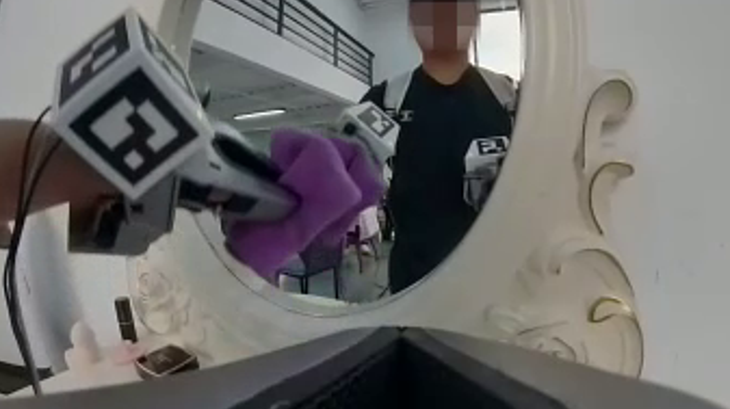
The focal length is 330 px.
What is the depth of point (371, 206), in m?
0.310
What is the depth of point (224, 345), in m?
0.349
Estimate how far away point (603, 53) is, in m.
0.220
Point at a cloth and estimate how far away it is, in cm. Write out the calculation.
Location: (332, 178)
Edge pixels: (283, 263), (338, 139)
Size in pixels = sqrt((338 - 283)^2 + (263 - 139)^2) = 136 px
Physical size: about 12.4 cm
Distance from the camera = focal length * physical size / size in pixels = 330 * 12.4 / 136 = 30.1 cm
